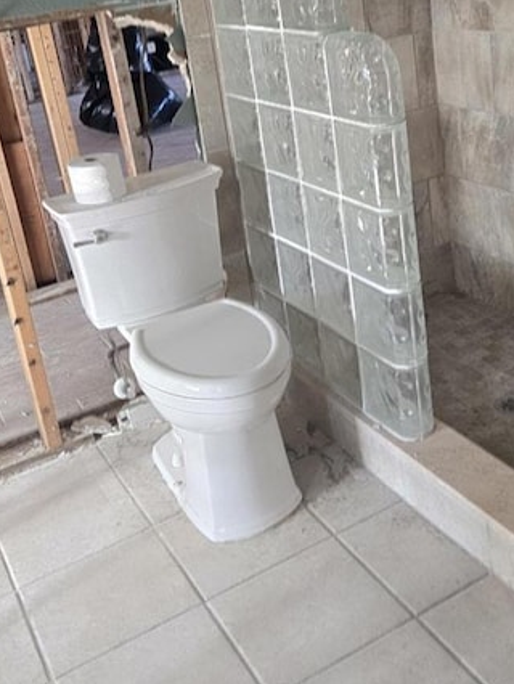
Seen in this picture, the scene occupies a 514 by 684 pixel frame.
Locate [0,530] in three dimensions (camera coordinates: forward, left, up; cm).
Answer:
(272, 69, -50)

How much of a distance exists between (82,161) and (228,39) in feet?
1.77

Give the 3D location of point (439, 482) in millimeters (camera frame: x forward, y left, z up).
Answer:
(2330, -446, -338)

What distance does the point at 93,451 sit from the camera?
9.80 feet

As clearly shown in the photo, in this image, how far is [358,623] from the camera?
2.19 meters

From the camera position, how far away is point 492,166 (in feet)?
9.77

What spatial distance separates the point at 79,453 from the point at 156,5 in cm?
136

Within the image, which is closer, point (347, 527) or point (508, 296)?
point (347, 527)

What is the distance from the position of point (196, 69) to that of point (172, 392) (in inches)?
37.6

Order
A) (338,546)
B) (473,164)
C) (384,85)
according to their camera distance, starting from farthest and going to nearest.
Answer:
1. (473,164)
2. (338,546)
3. (384,85)

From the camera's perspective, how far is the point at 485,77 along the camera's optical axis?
2.87 meters

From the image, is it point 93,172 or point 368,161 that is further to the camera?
point 93,172

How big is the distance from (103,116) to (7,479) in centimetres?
386

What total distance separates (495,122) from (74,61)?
224 inches

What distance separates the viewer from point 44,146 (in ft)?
21.2

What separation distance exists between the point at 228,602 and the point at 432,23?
1.92 meters

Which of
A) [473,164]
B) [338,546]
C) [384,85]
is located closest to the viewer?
[384,85]

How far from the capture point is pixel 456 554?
7.60ft

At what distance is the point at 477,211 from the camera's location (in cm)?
313

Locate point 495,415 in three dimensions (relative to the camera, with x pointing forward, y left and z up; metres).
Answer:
(2.69, -0.68, -0.21)

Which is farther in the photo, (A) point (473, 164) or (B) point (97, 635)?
(A) point (473, 164)

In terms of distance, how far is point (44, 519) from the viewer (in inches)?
108

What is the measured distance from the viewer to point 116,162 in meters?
2.62
